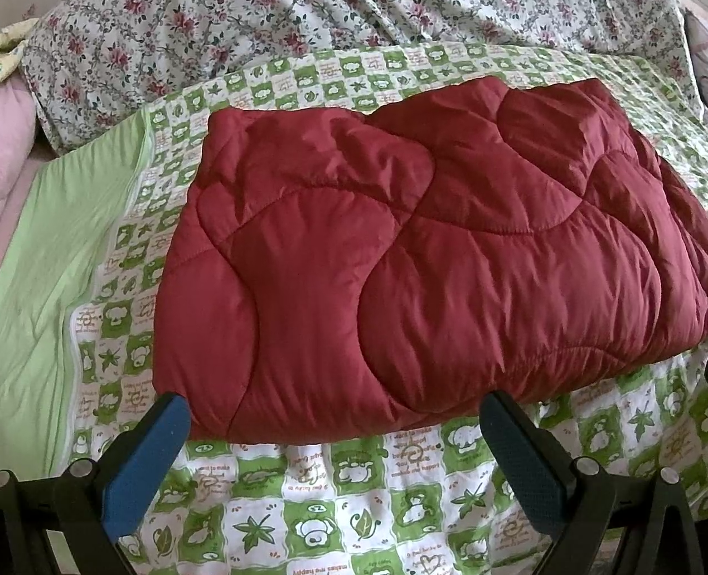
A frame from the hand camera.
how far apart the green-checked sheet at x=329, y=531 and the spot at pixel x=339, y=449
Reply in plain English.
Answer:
6.2 cm
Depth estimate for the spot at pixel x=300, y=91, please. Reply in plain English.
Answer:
Estimated at 50.4 cm.
